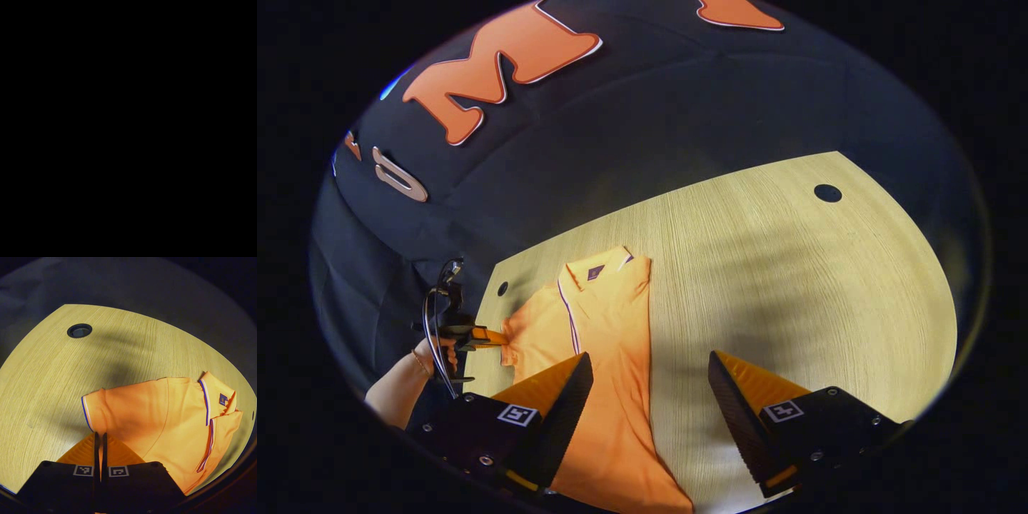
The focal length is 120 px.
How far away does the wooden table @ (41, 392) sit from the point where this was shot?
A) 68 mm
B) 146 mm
B
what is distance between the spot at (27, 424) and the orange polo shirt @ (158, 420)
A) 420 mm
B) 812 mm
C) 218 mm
C
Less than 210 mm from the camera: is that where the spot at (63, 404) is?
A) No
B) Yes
B
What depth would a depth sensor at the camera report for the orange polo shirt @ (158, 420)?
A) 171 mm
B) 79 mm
A
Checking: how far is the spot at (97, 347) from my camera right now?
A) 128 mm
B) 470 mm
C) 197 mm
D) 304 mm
C
